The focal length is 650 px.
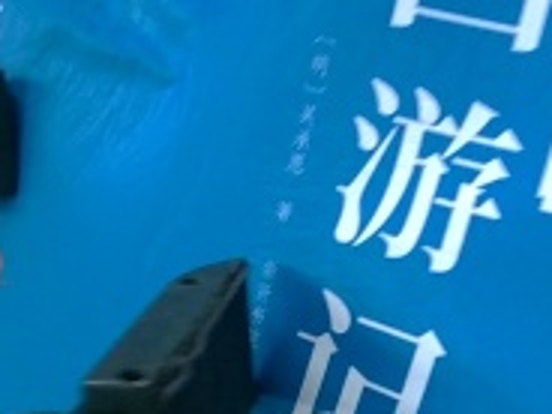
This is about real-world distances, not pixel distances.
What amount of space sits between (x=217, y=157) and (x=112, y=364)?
51 mm

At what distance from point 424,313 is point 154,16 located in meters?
0.07

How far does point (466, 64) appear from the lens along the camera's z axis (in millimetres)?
94

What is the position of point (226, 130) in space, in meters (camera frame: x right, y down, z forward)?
(-0.008, -0.013, 0.113)

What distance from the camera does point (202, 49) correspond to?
117 mm

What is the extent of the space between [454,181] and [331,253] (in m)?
0.02

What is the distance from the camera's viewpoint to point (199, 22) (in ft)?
0.39

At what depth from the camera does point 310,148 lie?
105 mm

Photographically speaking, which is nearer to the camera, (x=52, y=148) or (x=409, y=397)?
(x=409, y=397)

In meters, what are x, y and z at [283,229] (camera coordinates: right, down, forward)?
(0.002, 0.004, 0.107)

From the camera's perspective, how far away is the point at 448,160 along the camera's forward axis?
0.09 meters

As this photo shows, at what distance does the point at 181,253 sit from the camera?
115 mm

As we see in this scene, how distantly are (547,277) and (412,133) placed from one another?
0.03m

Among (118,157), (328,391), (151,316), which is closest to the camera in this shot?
(151,316)

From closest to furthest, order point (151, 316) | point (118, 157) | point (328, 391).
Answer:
point (151, 316) < point (328, 391) < point (118, 157)

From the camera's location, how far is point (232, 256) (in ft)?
0.36

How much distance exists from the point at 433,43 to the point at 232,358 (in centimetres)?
5.4

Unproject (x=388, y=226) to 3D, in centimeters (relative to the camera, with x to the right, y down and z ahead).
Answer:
(1.7, 0.3, 9.8)

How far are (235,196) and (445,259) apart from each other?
37 millimetres

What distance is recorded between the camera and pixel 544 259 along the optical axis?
8.7cm

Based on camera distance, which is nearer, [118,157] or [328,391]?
[328,391]

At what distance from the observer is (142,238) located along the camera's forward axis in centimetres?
11.9

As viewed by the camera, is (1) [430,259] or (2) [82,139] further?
(2) [82,139]
